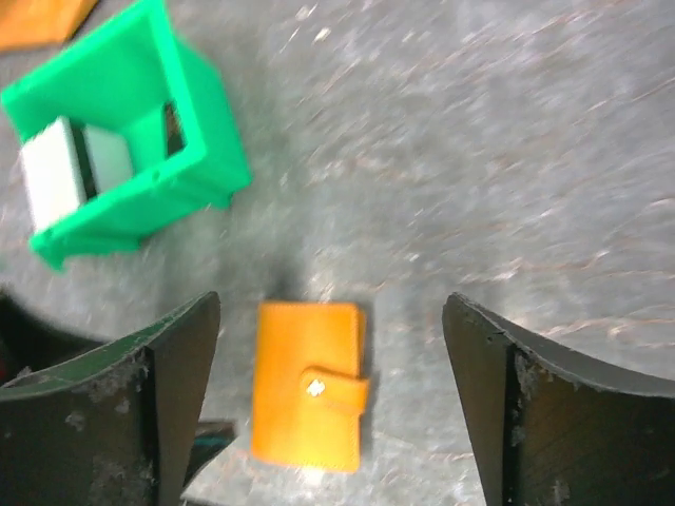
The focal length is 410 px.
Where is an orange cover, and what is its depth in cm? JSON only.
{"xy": [310, 389], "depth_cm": 25.9}
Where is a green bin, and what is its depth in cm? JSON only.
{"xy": [113, 81], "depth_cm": 30.2}
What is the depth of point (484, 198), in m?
0.262
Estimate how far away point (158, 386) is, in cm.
10.0
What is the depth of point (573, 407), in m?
0.071
